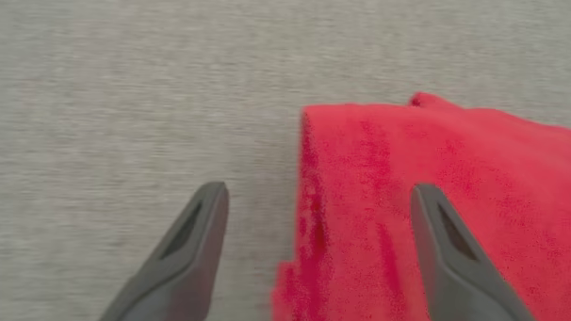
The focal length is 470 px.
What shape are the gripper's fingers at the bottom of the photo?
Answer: Long and tapering, with rounded tips
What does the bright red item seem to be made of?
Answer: Soft fabric
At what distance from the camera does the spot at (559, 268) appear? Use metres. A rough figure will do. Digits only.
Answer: 0.13
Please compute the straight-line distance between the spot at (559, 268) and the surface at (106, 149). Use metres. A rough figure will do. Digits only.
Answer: 0.15
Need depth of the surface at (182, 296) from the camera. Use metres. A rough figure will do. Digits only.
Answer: 0.09
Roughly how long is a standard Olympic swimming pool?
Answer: An Olympic swimming pool is 50 metres long.
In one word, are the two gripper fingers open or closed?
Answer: Open
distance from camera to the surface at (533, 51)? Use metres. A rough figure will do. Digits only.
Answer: 0.23
